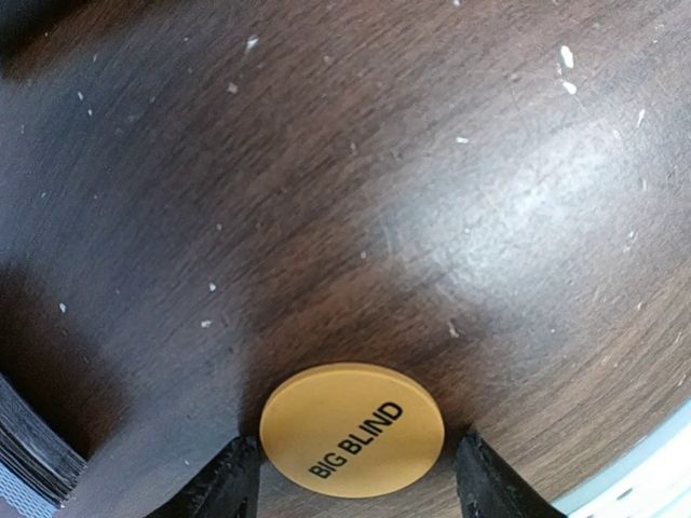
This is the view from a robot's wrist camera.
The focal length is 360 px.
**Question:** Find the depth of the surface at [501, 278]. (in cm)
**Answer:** 7.5

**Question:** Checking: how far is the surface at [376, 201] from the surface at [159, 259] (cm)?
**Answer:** 5.1

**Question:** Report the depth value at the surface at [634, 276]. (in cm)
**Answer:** 7.4

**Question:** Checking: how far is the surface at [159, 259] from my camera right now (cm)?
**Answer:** 7.5

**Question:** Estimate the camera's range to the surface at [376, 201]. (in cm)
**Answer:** 7.1

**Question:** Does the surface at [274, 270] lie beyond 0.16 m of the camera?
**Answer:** No

